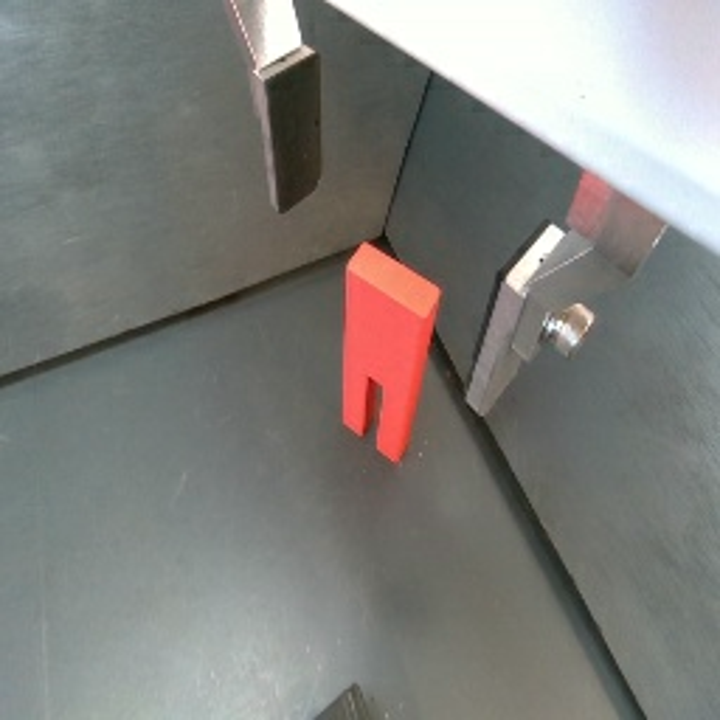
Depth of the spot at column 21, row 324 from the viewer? 27.0 cm
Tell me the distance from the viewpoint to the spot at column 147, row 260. 28.8 cm
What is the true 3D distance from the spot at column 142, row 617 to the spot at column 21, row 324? 15.9 cm
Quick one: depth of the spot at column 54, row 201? 26.7 cm
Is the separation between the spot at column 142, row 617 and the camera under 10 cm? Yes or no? no
